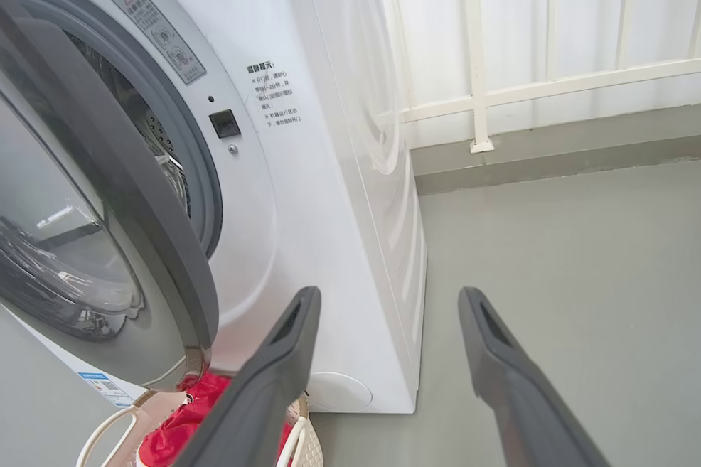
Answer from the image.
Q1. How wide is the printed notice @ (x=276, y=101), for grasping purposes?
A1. approximately 0.033 metres

